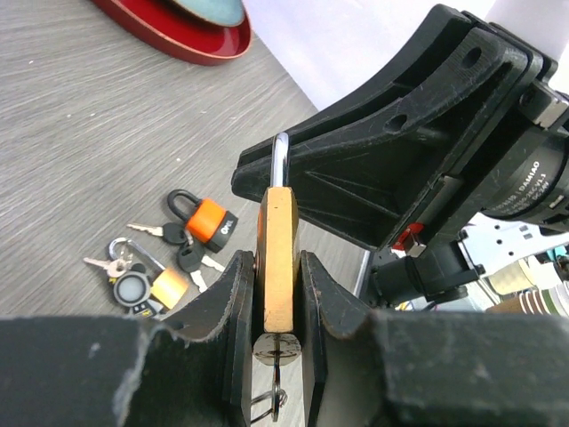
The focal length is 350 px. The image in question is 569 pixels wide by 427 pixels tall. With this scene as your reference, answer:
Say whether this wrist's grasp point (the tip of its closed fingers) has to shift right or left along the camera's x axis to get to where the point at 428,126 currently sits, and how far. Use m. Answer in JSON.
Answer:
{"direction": "right", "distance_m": 0.060}

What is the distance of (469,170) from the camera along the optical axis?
0.485 ft

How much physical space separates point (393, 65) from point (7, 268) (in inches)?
10.52

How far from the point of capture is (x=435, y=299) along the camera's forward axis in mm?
457

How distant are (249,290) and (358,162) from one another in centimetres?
8.2

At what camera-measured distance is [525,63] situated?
0.119 meters

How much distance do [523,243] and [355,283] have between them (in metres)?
0.216

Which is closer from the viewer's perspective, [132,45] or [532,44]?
[532,44]

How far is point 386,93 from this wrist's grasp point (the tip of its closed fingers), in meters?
0.086

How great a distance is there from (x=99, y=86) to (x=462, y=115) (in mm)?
346

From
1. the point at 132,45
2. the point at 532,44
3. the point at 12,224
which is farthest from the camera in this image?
the point at 132,45

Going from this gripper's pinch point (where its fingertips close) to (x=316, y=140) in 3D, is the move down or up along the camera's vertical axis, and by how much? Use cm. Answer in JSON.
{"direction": "up", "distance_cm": 5.3}

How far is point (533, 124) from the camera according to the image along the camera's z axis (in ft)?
0.409

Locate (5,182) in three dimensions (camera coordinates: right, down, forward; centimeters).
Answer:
(-20.5, -2.4, 25.3)

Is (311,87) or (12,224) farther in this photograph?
(311,87)

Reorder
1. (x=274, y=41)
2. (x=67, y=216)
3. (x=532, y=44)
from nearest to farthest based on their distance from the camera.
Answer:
(x=532, y=44) < (x=67, y=216) < (x=274, y=41)

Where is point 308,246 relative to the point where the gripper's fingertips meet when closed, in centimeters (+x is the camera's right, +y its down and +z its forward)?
(3.4, 2.4, 31.9)

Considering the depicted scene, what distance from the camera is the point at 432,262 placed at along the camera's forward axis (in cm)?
45.0

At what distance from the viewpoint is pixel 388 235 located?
17.1 centimetres

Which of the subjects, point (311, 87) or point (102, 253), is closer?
point (102, 253)

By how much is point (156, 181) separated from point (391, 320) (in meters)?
0.340

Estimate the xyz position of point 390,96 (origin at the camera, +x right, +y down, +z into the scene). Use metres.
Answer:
(0.046, -0.052, 0.153)

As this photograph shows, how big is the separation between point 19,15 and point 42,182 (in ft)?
0.577

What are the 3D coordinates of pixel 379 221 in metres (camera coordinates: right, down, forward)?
(0.047, 0.003, 0.175)

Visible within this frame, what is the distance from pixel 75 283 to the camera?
0.838 ft

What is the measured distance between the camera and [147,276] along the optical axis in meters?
0.272

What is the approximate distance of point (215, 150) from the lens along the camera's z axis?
42.6 centimetres
